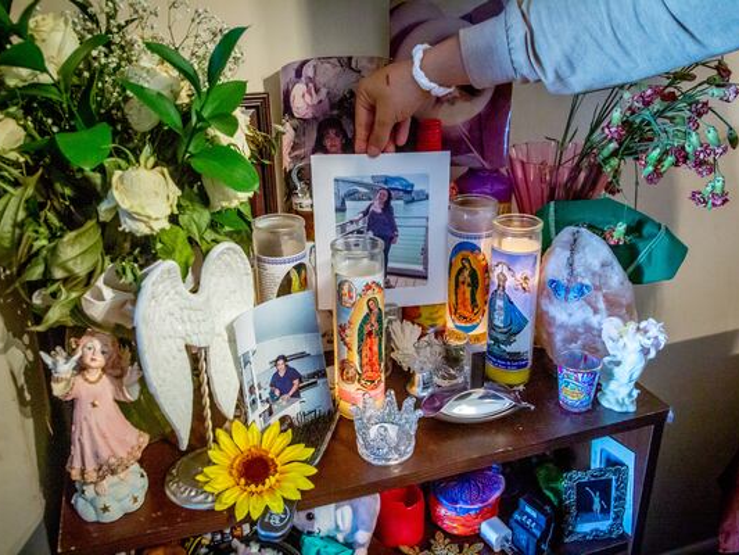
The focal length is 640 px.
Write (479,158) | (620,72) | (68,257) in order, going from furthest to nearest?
(479,158)
(620,72)
(68,257)

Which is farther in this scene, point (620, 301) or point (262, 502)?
point (620, 301)

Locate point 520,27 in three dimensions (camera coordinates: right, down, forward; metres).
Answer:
(0.22, -0.36, 0.93)

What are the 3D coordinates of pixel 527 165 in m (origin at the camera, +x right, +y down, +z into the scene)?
(0.28, -0.20, 1.13)

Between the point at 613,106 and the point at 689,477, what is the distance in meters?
1.22

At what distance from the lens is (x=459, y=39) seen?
97 centimetres

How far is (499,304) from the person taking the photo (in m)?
1.03

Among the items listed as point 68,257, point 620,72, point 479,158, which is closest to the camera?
point 68,257

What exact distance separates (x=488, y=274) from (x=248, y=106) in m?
0.48

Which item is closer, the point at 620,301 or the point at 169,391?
the point at 169,391

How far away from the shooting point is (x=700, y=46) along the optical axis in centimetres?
88

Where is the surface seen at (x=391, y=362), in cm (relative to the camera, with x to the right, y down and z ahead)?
(4, 15, 116)

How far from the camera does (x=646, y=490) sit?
110 centimetres

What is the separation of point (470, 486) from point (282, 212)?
1.95 feet

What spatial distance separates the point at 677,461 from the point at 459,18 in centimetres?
139

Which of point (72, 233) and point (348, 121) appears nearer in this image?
point (72, 233)

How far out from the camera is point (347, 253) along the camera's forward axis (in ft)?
3.22

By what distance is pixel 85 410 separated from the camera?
80cm

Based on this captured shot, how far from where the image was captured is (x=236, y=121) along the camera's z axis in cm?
77

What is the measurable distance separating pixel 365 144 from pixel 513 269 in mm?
318

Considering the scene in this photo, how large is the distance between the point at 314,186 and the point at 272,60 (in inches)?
8.7

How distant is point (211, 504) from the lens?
85 cm

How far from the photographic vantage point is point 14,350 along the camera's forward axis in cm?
86
